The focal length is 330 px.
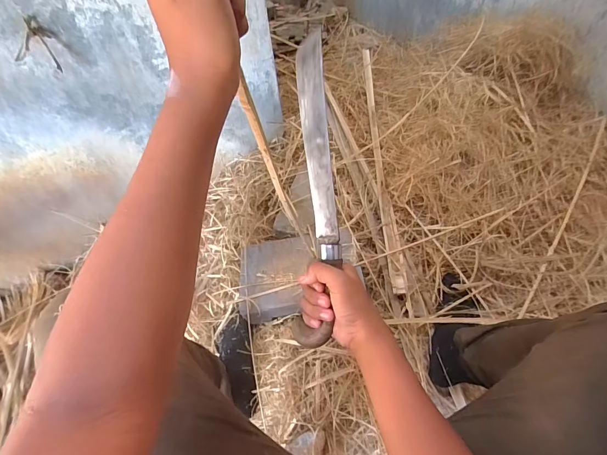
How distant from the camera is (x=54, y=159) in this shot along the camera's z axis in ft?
2.38

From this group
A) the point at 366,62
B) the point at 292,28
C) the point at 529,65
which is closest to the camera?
the point at 529,65

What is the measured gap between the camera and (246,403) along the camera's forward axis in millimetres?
680

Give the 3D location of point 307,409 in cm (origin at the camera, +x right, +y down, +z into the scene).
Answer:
(0.8, 36.5, 67.1)

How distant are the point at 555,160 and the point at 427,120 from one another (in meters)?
0.30

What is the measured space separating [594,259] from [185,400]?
0.81m

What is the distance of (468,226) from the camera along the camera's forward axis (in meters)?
0.76

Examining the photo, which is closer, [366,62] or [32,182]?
[32,182]

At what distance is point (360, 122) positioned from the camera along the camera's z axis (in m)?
1.01

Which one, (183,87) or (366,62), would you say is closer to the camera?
(183,87)

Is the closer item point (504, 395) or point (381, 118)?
point (504, 395)

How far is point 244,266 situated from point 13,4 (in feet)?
1.96

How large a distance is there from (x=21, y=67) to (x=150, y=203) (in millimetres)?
586

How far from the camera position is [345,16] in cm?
143.9

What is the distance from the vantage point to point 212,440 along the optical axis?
0.37 m

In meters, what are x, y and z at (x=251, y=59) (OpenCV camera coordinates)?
(-0.122, -0.397, 0.789)

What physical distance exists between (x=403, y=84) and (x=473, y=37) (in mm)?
236

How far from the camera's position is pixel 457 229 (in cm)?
78.8

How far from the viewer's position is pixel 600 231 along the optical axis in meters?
0.69

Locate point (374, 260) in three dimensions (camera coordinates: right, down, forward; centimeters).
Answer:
(16.8, 7.8, 79.7)

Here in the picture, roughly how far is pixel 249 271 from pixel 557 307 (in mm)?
671

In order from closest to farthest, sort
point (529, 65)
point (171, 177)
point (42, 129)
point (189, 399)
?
point (171, 177) < point (189, 399) < point (42, 129) < point (529, 65)

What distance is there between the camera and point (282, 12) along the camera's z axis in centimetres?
162.5
